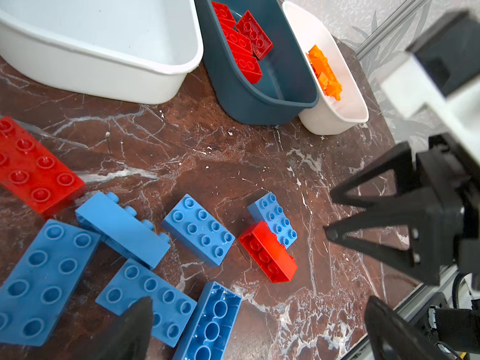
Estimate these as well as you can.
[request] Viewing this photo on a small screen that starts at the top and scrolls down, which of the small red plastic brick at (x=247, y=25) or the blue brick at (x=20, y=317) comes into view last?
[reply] the blue brick
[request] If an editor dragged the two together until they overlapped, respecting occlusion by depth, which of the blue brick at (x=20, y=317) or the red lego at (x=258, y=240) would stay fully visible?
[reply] the blue brick
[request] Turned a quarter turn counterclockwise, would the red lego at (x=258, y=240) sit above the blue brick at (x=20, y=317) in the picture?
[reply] yes
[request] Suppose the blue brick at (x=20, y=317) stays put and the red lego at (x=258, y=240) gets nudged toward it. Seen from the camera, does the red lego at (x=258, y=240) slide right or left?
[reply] left
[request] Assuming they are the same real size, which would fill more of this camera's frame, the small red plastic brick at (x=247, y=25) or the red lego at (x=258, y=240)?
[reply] the red lego
